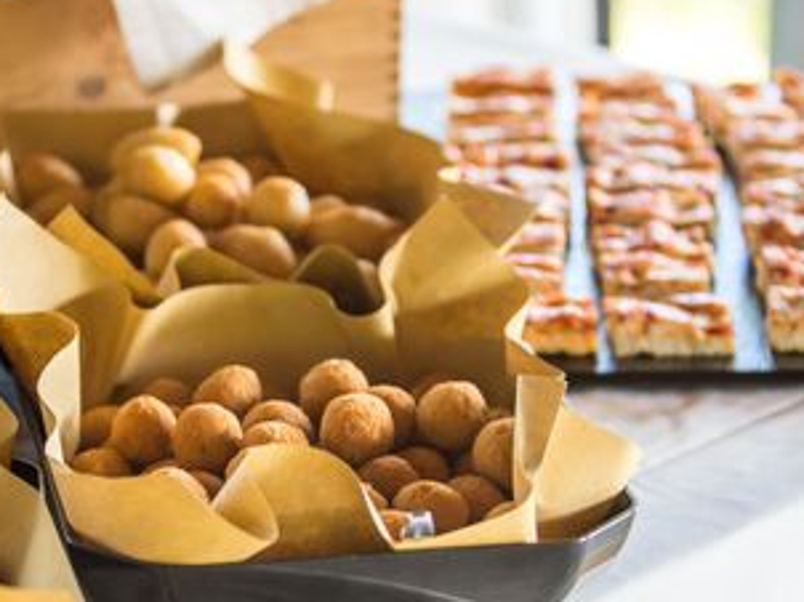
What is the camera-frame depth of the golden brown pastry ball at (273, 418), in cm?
118.3
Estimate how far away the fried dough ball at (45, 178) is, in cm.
150.2
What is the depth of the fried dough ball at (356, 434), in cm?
117.1
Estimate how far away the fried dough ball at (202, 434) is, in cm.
115.4
